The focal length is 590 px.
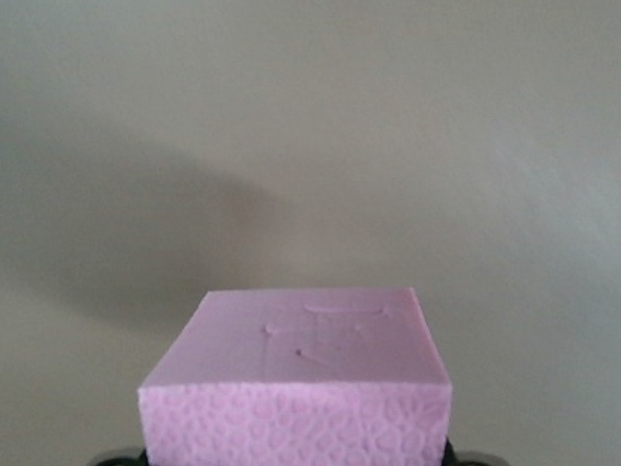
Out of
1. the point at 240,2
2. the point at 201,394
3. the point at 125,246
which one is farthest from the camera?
the point at 125,246

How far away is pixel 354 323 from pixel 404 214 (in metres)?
0.115

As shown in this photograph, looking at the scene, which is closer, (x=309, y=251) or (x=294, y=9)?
(x=294, y=9)

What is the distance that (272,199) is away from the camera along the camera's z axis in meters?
0.248

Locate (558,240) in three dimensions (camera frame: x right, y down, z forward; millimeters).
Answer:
(112, 3, 257)

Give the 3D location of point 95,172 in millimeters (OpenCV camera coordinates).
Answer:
(-87, -25, 243)

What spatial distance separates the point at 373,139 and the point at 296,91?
0.123 feet

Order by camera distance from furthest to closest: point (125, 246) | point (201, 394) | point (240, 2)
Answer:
point (125, 246), point (240, 2), point (201, 394)

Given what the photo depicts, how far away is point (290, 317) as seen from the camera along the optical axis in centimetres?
15.0

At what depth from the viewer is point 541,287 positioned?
0.860ft

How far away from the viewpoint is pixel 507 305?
0.865ft

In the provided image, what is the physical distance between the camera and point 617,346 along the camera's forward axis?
271 mm

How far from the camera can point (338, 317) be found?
0.487ft

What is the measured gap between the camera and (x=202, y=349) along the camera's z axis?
0.441 feet

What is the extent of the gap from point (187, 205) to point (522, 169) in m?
0.144

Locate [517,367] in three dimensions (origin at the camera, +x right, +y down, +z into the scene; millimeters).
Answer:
(98, 63, 271)

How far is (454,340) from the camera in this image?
10.51 inches

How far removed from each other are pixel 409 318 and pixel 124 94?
153mm

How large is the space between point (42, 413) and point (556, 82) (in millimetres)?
268

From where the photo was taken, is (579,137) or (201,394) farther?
(579,137)

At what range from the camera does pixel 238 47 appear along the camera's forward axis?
23.3cm

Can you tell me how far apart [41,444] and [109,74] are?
0.168 meters
